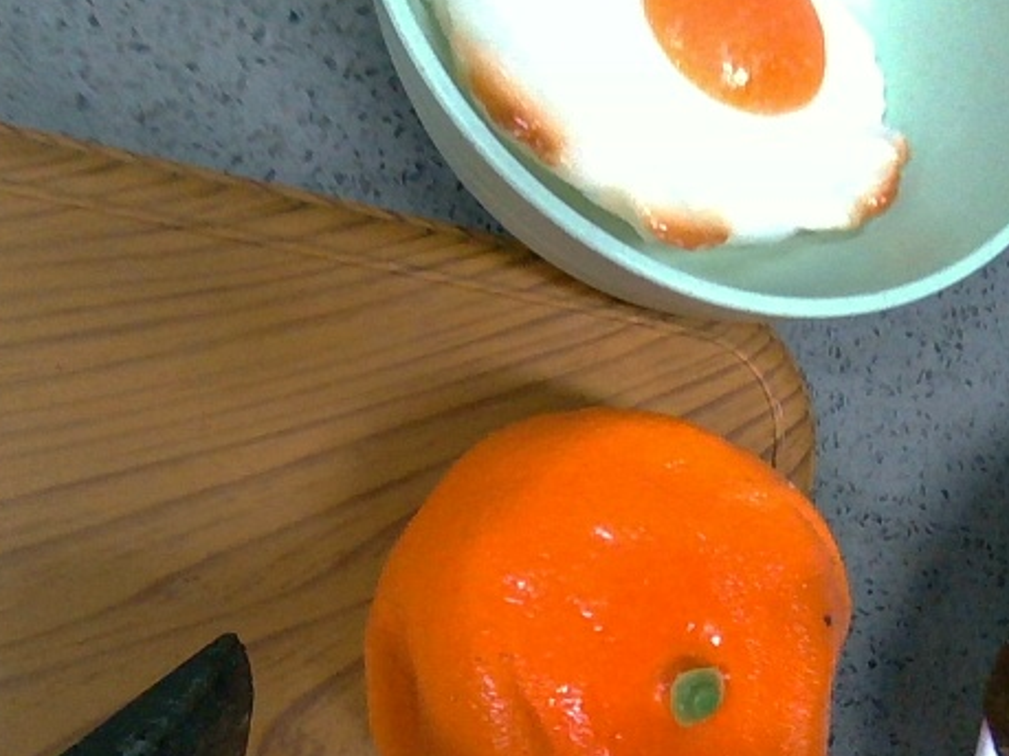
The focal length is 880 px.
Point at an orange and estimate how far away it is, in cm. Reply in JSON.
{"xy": [610, 614], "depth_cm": 10.8}
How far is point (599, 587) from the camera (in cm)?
10.9
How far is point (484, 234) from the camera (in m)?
0.164
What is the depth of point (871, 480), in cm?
20.3
